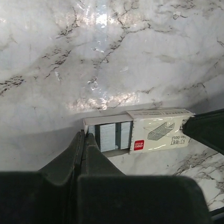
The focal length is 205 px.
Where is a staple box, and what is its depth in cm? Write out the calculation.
Position in the image: (155, 131)
Opposite edges: (137, 110), (140, 152)
Apparent size = sqrt((140 - 137)^2 + (152 - 110)^2) = 42 px
True size: about 3.3 cm
Depth = focal length * true size / apparent size = 205 * 3.3 / 42 = 16.1 cm
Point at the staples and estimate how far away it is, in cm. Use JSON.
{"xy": [110, 136], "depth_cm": 15.0}
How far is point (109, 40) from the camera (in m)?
0.143
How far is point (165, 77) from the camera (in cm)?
16.8
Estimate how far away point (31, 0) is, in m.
0.120
